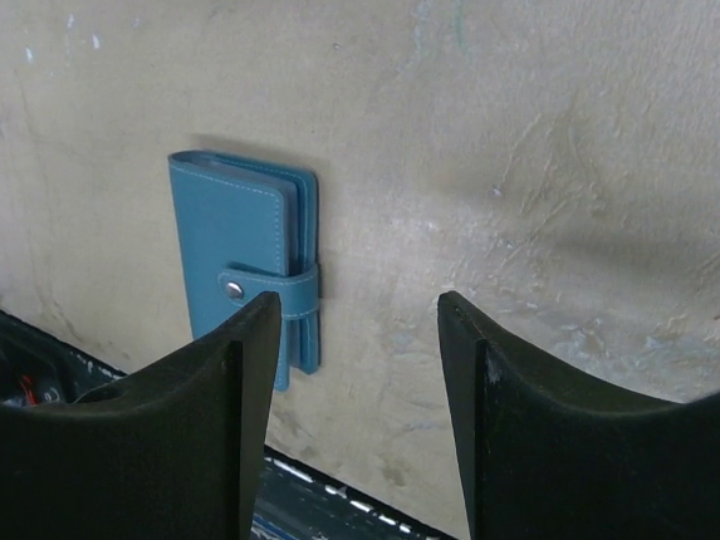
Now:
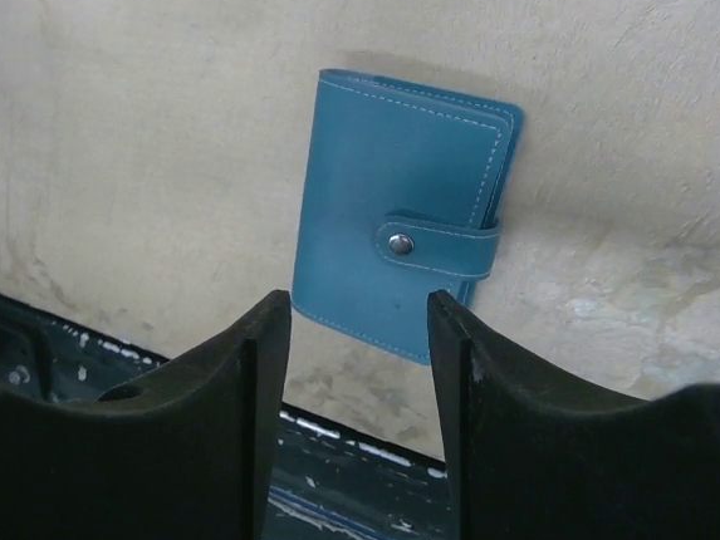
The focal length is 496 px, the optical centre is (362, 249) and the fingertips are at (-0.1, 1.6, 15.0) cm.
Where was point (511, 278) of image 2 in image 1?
[342, 316]
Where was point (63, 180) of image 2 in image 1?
[59, 241]
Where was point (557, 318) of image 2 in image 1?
[383, 351]
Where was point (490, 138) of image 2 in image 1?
[273, 203]
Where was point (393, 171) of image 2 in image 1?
[222, 232]
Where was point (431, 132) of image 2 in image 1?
[237, 201]
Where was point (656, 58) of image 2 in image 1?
[393, 125]
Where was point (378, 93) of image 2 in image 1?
[203, 173]
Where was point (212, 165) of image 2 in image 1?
[139, 226]
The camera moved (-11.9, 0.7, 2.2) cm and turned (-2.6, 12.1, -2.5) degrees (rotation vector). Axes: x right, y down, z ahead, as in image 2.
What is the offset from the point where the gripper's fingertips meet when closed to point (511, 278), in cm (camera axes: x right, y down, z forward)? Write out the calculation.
Same point in image 1: (342, 316)
Lens distortion: small
Without the rotation = (342, 316) rotated by (2.6, -12.1, 2.5) degrees = (232, 292)
Shift in x = 232 - 511 = -279 px
Pixels from centre = 232 - 362 = -130 px
Depth = (focal length · move right - pixels from centre · move ahead) / shift = (496 · (-11.9) - (-130) · 2.2) / (-279) = (-5902.4 - (-286)) / (-279) = -5616.4 / (-279) = 20.1 cm
Right of the camera = (x - centre x) · depth / focal length = (511 - 362) · 20.1 / 496 = 6.0 cm
Down from the camera = (y - centre y) · depth / focal length = (278 - 249) · 20.1 / 496 = 1.2 cm
Offset = (right, down, depth) - fingertips = (6.0, 1.2, 20.1) - (-0.1, 1.6, 15.0) = (6.1, -0.4, 5.1) cm
Would closing now pinch that exact spot? no
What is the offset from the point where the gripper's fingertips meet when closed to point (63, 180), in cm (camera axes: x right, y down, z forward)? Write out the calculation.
Same point in image 1: (59, 241)
Lens distortion: small
Without the rotation = (59, 241) rotated by (2.6, -12.1, 2.5) degrees = (-109, 197)
Shift in x = -109 - 63 = -172 px
Pixels from centre = -109 - 362 = -471 px
Depth = (focal length · move right - pixels from centre · move ahead) / shift = (496 · (-11.9) - (-471) · 2.2) / (-172) = (-5902.4 - (-1036.2)) / (-172) = -4866.2 / (-172) = 28.3 cm
Right of the camera ≈ -17.3 cm
Down from the camera ≈ -4.0 cm
Offset = (right, down, depth) - fingertips = (-17.3, -4.0, 28.3) - (-0.1, 1.6, 15.0) = (-17.2, -5.6, 13.3) cm
Would closing now pinch that exact spot? no
